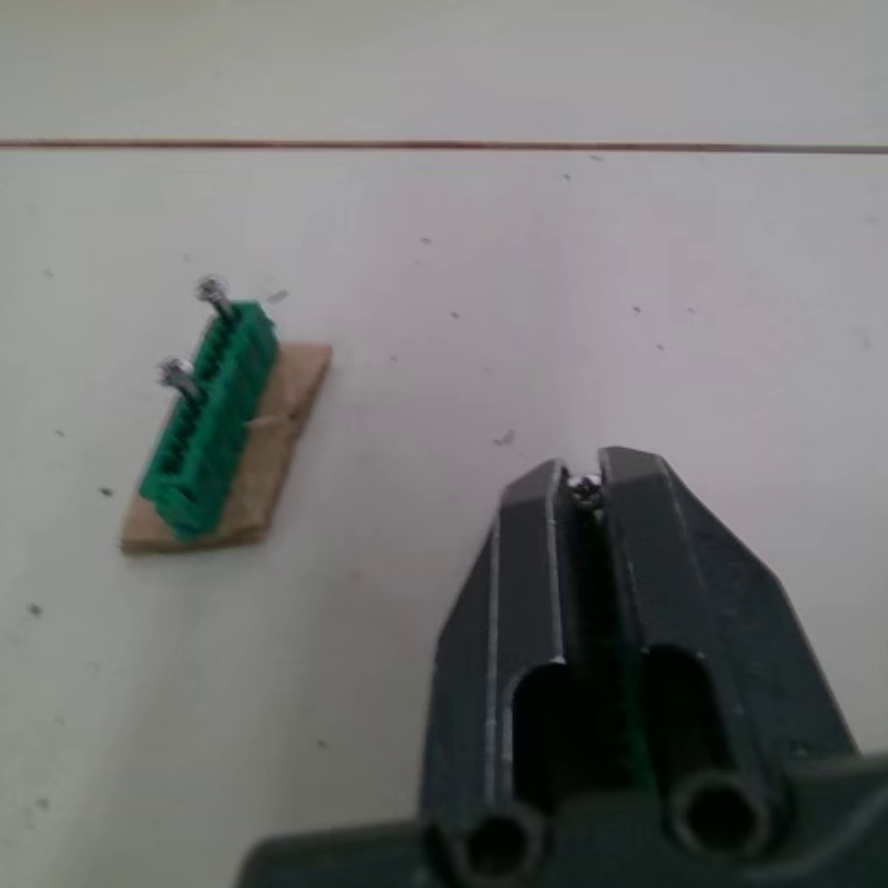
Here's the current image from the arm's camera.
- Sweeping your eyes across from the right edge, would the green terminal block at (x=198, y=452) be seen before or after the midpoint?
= after
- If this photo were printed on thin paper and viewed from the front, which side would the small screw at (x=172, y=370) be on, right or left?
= left
